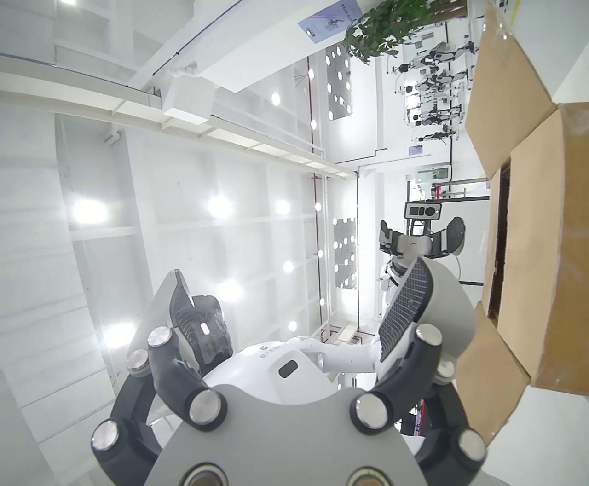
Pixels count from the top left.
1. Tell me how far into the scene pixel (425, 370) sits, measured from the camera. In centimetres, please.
7.7 centimetres
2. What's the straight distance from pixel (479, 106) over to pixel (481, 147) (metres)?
0.103 metres
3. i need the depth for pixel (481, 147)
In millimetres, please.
392 millimetres
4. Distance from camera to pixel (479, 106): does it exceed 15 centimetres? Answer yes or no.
yes
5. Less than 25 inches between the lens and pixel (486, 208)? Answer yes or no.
no
